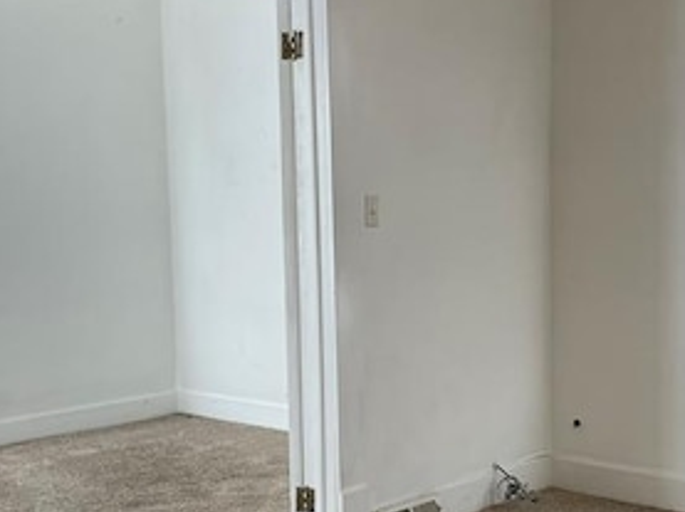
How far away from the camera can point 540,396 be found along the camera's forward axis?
5.06 m

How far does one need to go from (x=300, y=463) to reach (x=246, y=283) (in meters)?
2.46

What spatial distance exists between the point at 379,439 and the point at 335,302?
0.58 metres

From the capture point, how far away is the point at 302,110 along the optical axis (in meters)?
4.21

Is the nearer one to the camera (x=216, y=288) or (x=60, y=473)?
(x=60, y=473)

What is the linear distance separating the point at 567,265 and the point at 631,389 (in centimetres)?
61

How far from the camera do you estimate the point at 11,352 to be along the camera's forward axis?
6.39 meters

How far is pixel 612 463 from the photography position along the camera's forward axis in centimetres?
489

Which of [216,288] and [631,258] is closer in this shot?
[631,258]

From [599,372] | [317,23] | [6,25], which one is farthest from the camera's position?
[6,25]

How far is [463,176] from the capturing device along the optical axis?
4.65 m

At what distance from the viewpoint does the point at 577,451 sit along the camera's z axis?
16.5ft

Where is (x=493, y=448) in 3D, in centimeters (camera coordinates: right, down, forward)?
(64, 82, 484)

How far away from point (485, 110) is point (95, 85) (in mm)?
2868

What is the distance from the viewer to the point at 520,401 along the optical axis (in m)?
4.97

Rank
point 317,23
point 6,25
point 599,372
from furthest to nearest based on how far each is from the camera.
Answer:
point 6,25 → point 599,372 → point 317,23

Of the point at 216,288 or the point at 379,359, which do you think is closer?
the point at 379,359

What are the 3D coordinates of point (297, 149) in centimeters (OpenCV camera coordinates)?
(-16, -39, 425)

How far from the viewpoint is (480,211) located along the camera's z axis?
4734 millimetres

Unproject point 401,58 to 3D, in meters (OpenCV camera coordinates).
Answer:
(0.23, -0.74, 4.38)

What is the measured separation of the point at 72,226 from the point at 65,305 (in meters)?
0.45

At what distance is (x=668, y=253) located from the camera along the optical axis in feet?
15.3

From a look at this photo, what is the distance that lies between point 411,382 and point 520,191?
102cm
